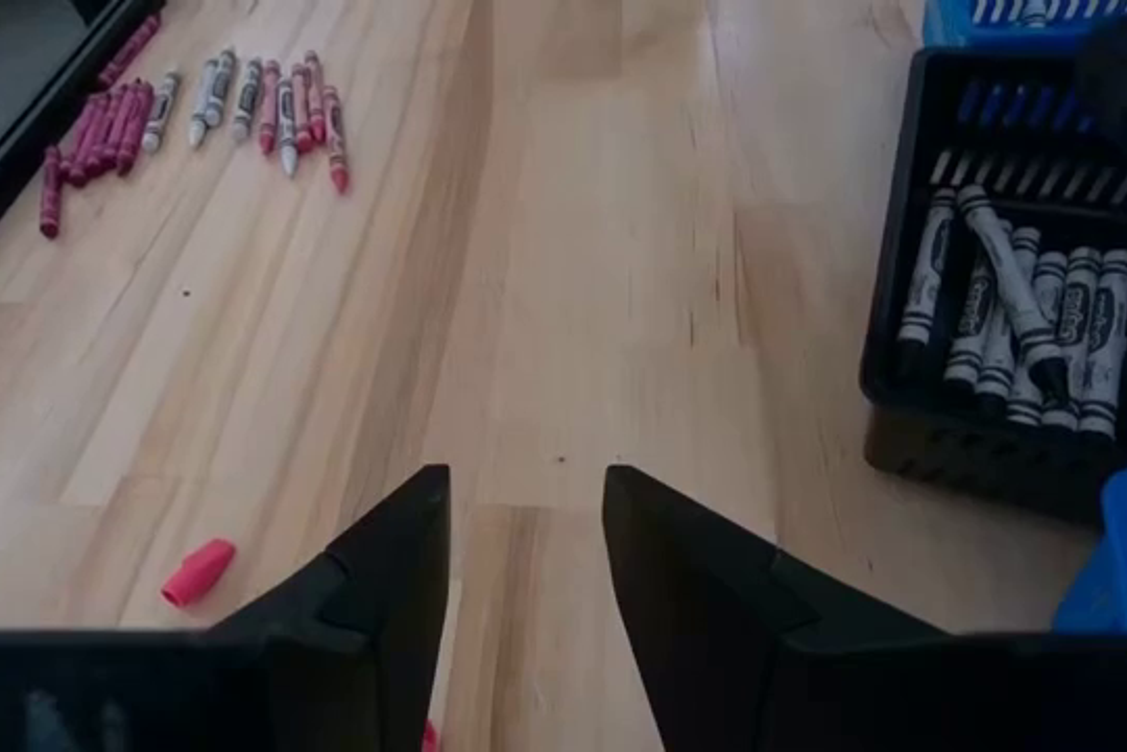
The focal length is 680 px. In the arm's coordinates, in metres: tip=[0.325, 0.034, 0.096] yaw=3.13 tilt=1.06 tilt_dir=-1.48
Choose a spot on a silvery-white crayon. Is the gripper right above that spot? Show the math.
Silvery-white crayon: at (1107, 351)
Where the gripper would land: (582, 685)
Offset right in the picture ≈ 0.167 m
Offset up in the picture ≈ 0.081 m
Picture right, in the arm's axes = (cos(yaw), sin(yaw)) = (cos(3.13), sin(3.13)) = (-1.000, 0.012)
Picture up, in the arm's axes = (-sin(yaw), cos(yaw)) = (-0.012, -1.000)
Move = offset right × picture right + offset up × picture up = 0.167 × (-1.000, 0.012) + 0.081 × (-0.012, -1.000) = (-0.168, -0.079) m
Target = tip + move = (0.325, 0.034) + (-0.168, -0.079) = (0.157, -0.045) m
Distance to move = √((-0.168)² + (-0.079)²) = 0.186 m
Lined up (within 0.02 m)? 0.186 ≥ 0.02, so no
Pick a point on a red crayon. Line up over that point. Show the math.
Red crayon: at (272, 65)
Where the gripper would land: (582, 685)
Offset right in the picture ≈ -0.153 m
Offset up in the picture ≈ 0.364 m
Picture right, in the arm's axes = (cos(yaw), sin(yaw)) = (cos(3.13), sin(3.13)) = (-1.000, 0.012)
Picture up, in the arm's axes = (-sin(yaw), cos(yaw)) = (-0.012, -1.000)
Move = offset right × picture right + offset up × picture up = -0.153 × (-1.000, 0.012) + 0.364 × (-0.012, -1.000) = (0.149, -0.366) m
Target = tip + move = (0.325, 0.034) + (0.149, -0.366) = (0.474, -0.332) m
Distance to move = √(0.149² + (-0.366)²) = 0.395 m
Lined up already (within 0.02 m)? 0.395 ≥ 0.02, so no
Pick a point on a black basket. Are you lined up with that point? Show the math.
Black basket: at (940, 441)
Where the gripper would land: (582, 685)
Offset right in the picture ≈ 0.098 m
Offset up in the picture ≈ 0.042 m
Picture right, in the arm's axes = (cos(yaw), sin(yaw)) = (cos(3.13), sin(3.13)) = (-1.000, 0.012)
Picture up, in the arm's axes = (-sin(yaw), cos(yaw)) = (-0.012, -1.000)
Move = offset right × picture right + offset up × picture up = 0.098 × (-1.000, 0.012) + 0.042 × (-0.012, -1.000) = (-0.099, -0.041) m
Target = tip + move = (0.325, 0.034) + (-0.099, -0.041) = (0.226, -0.007) m
Distance to move = √((-0.099)² + (-0.041)²) = 0.107 m
Lined up (within 0.02 m)? 0.107 ≥ 0.02, so no
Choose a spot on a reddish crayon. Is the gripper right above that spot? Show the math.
Reddish crayon: at (337, 149)
Where the gripper would land: (582, 685)
Offset right in the picture ≈ -0.098 m
Offset up in the picture ≈ 0.260 m
Picture right, in the arm's axes = (cos(yaw), sin(yaw)) = (cos(3.13), sin(3.13)) = (-1.000, 0.012)
Picture up, in the arm's axes = (-sin(yaw), cos(yaw)) = (-0.012, -1.000)
Move = offset right × picture right + offset up × picture up = -0.098 × (-1.000, 0.012) + 0.260 × (-0.012, -1.000) = (0.095, -0.261) m
Target = tip + move = (0.325, 0.034) + (0.095, -0.261) = (0.420, -0.227) m
Distance to move = √(0.095² + (-0.261)²) = 0.278 m
Lined up (within 0.02 m)? 0.278 ≥ 0.02, so no
